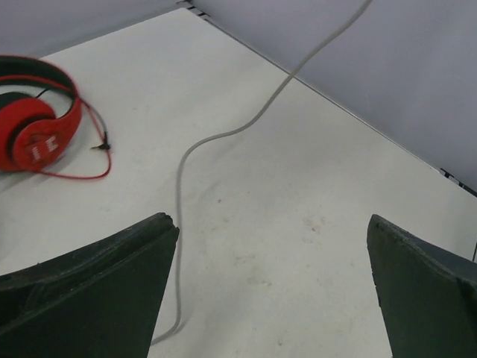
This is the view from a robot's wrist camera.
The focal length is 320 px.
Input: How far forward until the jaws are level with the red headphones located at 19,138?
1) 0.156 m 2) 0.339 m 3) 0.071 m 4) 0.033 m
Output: 1) 0.156 m
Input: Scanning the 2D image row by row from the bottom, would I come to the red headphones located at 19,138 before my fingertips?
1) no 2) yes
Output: 1) no
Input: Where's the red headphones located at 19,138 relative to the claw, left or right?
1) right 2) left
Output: 2) left
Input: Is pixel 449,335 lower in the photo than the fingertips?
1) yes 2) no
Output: 1) yes
